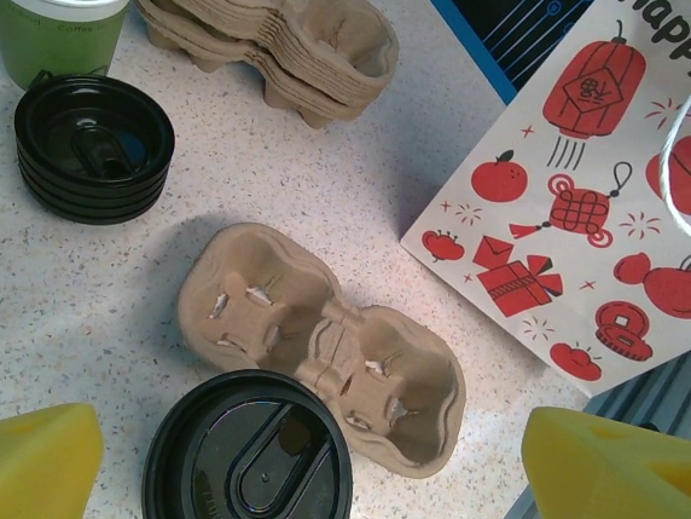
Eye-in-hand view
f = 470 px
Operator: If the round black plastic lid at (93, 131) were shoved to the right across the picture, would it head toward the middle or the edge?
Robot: the middle
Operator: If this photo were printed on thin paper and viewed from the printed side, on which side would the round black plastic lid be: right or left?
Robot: left
